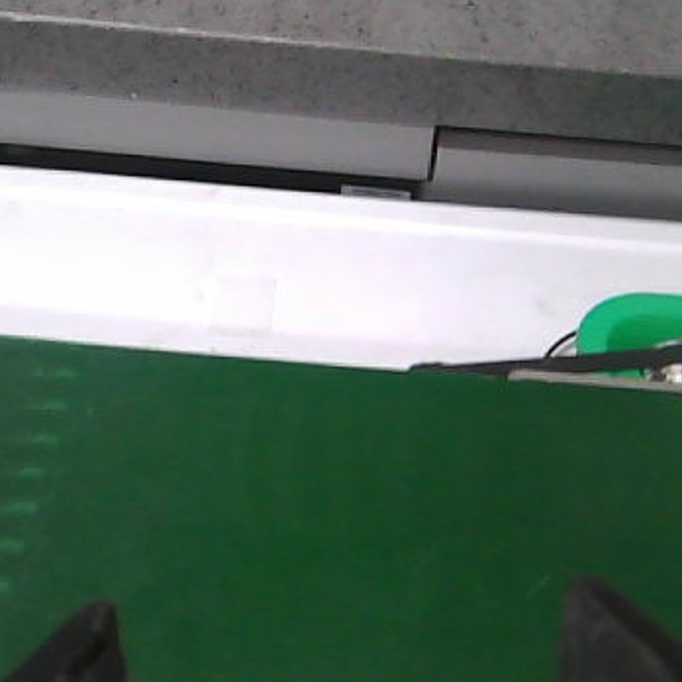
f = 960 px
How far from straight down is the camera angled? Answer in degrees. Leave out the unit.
40

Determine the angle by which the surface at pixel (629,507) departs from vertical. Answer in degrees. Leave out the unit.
90

